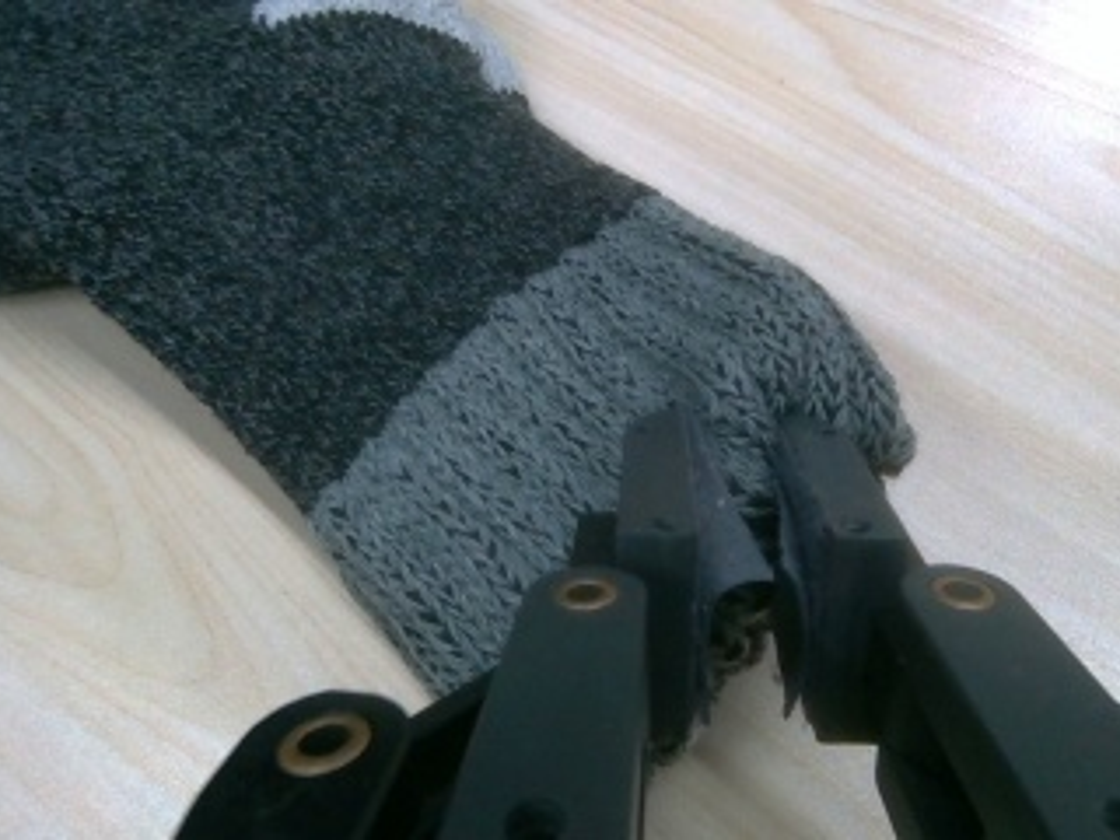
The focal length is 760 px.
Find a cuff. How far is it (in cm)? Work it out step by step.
Pixel: (617, 404)
Edge pixels: (333, 548), (833, 304)
Size in the image = √((833 - 333)² + (548 - 304)²) = 556 px
Physical size ≈ 7.9 cm
Depth = focal length × physical size / size in the image = 760 × 7.9 / 556 = 10.8 cm
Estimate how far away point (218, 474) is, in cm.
14.6
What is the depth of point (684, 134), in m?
0.177
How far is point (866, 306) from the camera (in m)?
0.156
